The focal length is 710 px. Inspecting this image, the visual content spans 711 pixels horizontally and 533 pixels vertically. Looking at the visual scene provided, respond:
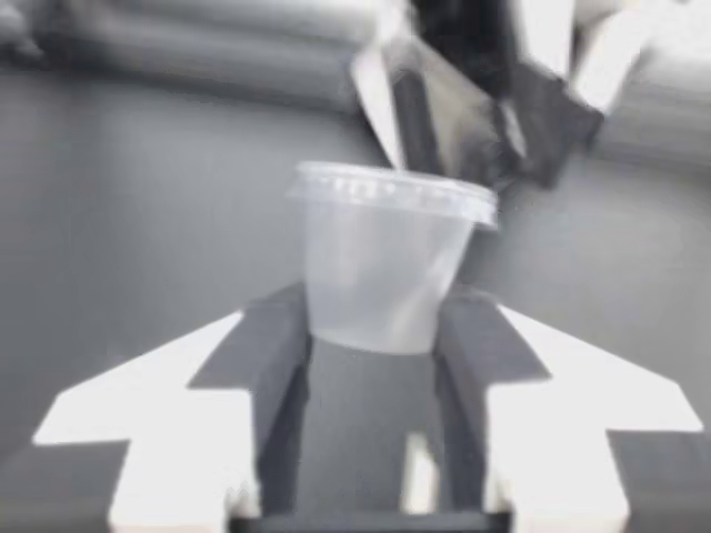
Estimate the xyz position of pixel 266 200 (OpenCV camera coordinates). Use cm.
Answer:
(-7.7, -4.3, 48.7)

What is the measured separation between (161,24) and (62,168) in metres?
0.278

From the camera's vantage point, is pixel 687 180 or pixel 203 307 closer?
pixel 203 307

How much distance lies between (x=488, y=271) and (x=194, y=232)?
188 mm

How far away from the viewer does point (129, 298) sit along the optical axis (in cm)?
39.6

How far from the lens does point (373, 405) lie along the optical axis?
1.158 feet

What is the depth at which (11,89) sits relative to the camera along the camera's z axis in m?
0.582

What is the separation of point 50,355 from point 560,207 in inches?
13.85

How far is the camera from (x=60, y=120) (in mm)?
549

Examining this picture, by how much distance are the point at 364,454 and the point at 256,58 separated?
1.482 feet

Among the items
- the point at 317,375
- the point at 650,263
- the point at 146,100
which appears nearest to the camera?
the point at 317,375

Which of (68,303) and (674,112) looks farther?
(674,112)

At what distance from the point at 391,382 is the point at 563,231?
19.6cm

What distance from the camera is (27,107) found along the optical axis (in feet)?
1.835

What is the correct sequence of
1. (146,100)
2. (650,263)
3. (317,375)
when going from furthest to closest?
(146,100), (650,263), (317,375)

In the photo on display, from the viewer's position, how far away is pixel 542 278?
0.449 m

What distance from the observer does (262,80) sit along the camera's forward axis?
604mm

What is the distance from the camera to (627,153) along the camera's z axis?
1.933 ft

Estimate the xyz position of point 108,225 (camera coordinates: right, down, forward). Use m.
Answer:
(-0.170, -0.023, 0.447)

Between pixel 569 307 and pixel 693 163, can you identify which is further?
pixel 693 163

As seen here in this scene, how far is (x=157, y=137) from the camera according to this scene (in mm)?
541

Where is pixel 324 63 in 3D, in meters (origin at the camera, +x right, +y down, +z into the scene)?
(-0.050, -0.188, 0.670)

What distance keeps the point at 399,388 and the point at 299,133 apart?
0.271 metres
